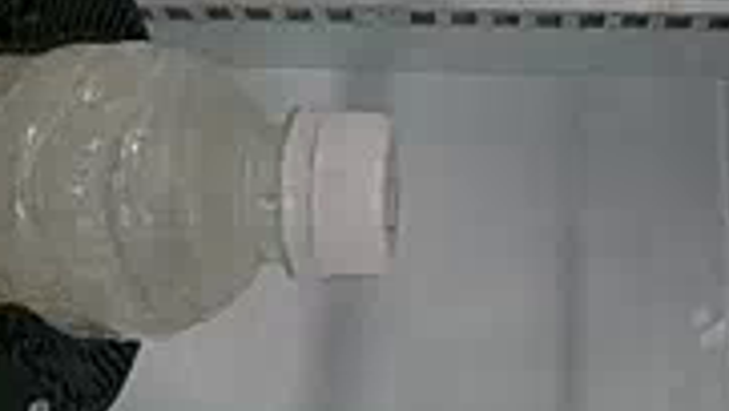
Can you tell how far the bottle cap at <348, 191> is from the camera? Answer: 151 mm
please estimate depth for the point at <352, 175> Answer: 151 mm
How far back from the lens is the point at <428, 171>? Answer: 307 mm
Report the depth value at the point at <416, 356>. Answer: 288 mm
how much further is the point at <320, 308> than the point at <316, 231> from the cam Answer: 144 mm
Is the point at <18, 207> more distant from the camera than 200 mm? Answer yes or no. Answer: no
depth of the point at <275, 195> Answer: 152 mm
